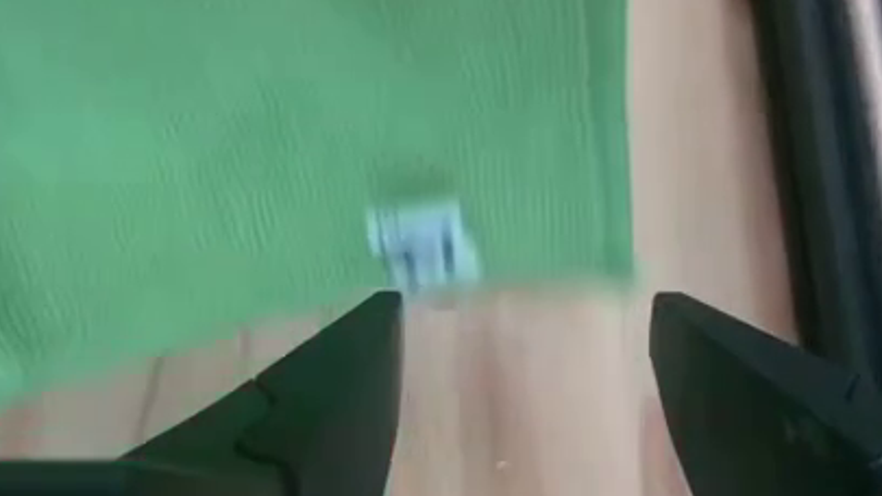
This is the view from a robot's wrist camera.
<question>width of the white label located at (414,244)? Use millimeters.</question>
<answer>25 millimeters</answer>
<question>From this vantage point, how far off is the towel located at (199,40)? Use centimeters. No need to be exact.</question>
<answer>18 centimeters</answer>
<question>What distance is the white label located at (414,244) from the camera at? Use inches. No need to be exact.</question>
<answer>7 inches</answer>
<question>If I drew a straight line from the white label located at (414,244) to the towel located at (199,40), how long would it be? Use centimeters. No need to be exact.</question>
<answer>7 centimeters</answer>
